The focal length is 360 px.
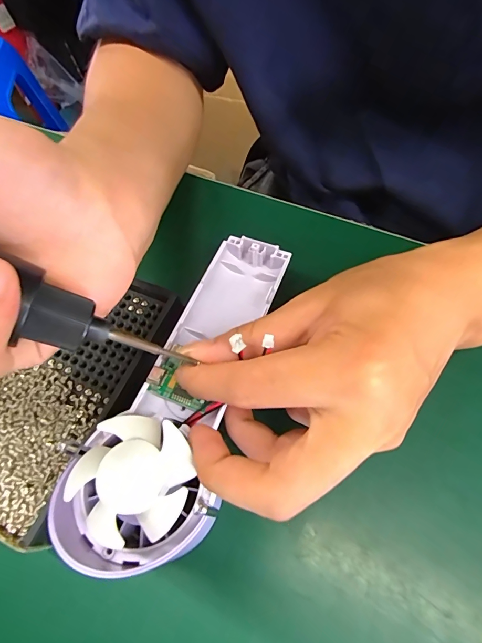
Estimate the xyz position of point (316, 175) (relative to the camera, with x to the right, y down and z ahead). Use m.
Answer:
(0.066, -0.128, 0.318)

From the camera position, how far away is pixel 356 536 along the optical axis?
171 millimetres

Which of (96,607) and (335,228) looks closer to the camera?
(335,228)

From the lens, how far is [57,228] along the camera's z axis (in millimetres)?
134

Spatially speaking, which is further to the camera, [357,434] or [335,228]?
[335,228]

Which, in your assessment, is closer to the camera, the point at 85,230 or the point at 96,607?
the point at 85,230

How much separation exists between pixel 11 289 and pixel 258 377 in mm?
87

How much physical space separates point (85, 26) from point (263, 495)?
1.062 feet

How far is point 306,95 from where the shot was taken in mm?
267

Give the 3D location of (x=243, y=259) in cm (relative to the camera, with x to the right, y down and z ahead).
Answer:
(0.2, -3.9, 22.9)

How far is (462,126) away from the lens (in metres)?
0.25

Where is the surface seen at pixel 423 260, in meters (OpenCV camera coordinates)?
(0.085, -0.028, 0.169)

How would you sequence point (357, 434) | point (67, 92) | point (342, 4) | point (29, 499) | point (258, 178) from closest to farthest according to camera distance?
point (357, 434), point (29, 499), point (342, 4), point (258, 178), point (67, 92)

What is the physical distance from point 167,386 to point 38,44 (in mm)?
1589

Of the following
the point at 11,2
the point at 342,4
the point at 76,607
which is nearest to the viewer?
the point at 342,4

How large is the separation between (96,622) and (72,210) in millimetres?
579

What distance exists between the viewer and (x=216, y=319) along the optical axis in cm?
20.6

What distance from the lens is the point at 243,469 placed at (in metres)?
0.13

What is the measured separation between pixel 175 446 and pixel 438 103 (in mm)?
278

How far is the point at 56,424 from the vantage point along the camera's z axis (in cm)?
18.5

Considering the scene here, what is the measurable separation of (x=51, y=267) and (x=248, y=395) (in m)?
0.09

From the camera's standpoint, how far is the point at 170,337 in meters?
0.19

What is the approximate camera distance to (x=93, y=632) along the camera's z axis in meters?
0.48
